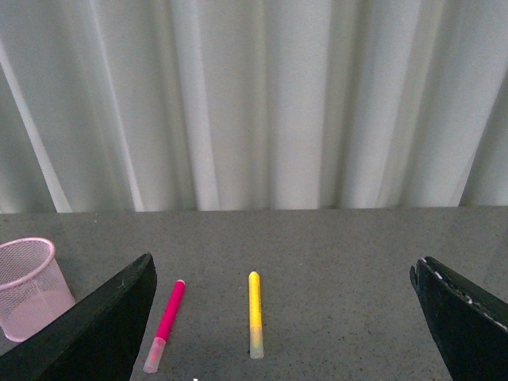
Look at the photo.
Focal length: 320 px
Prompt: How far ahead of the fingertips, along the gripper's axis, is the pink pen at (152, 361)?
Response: About 13.5 cm

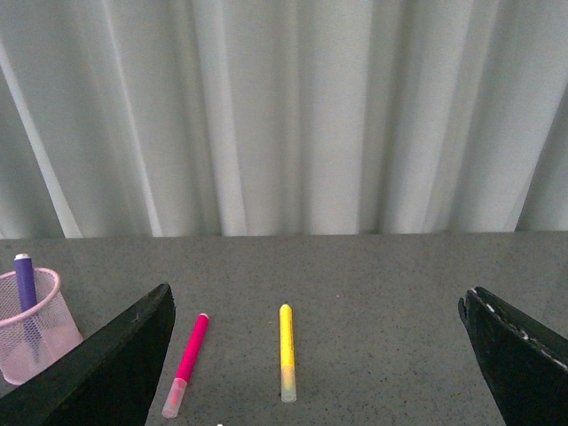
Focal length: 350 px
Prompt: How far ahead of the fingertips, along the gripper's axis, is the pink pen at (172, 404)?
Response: About 13.5 cm

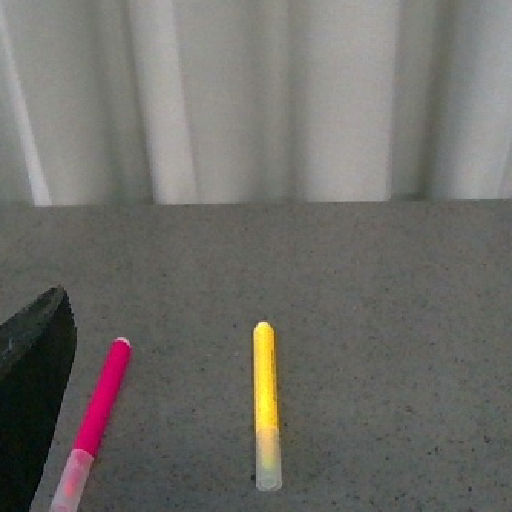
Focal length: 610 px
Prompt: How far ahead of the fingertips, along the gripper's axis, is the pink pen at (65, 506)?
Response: About 12.9 cm

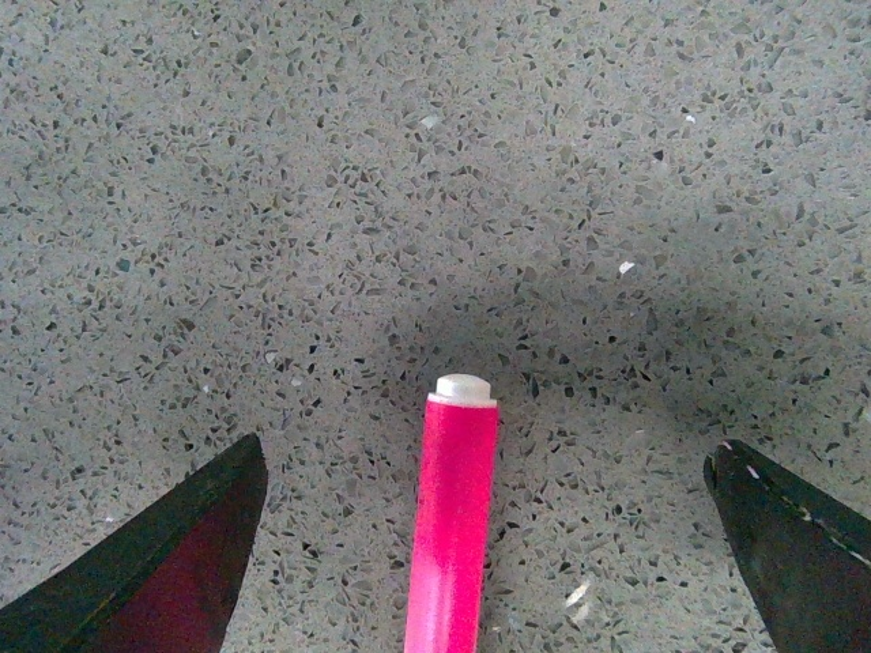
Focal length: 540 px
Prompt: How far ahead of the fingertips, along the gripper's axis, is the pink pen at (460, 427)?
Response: About 1.0 cm

